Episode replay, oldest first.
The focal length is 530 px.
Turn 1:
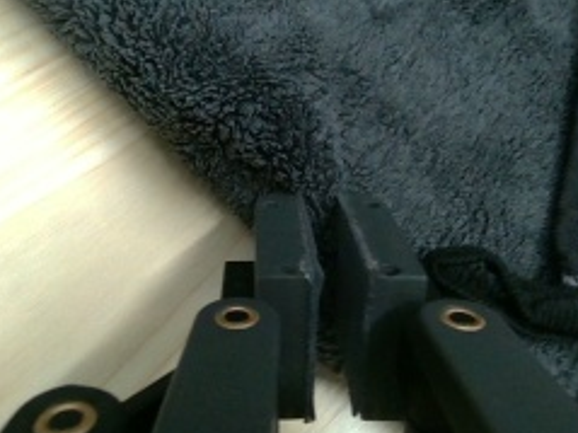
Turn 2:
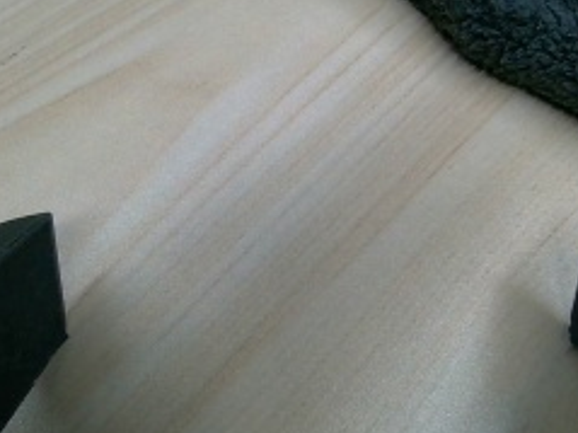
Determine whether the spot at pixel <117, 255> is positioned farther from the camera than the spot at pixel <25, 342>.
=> yes
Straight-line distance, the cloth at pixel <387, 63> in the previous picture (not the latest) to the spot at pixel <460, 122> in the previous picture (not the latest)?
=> roughly 0.9 inches
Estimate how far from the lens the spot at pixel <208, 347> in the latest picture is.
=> roughly 3.8 inches
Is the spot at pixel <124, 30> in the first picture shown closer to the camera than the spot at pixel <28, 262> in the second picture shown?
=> no
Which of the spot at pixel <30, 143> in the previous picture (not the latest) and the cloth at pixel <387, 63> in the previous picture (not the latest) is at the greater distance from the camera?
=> the cloth at pixel <387, 63> in the previous picture (not the latest)
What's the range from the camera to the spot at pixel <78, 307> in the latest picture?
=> roughly 3.9 inches
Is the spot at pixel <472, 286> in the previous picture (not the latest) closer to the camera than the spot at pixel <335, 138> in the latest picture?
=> yes
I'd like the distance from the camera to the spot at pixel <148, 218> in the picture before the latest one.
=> roughly 4.6 inches
